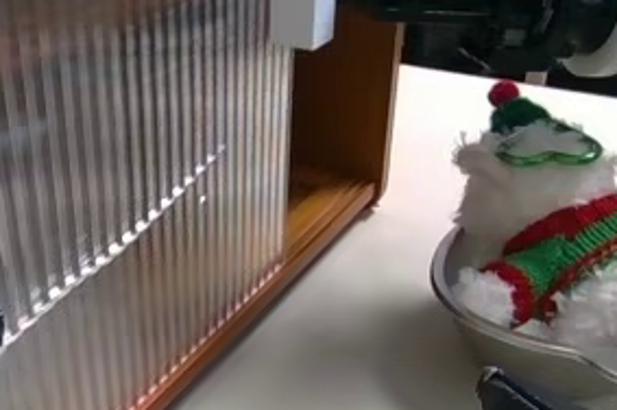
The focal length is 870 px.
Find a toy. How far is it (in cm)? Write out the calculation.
Location: (576, 269)
Opposite edges: (519, 328), (616, 183)
Span in pixels = √((616 - 519)² + (328 - 183)²) = 174 px
Real span ≈ 7.1 cm
Distance = focal length × real span / span in pixels = 870 × 7.1 / 174 = 35.5 cm
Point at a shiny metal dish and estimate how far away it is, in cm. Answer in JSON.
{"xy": [596, 371], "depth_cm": 32.3}
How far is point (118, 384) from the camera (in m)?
0.30
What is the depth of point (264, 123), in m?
0.34
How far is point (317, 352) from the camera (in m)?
0.38
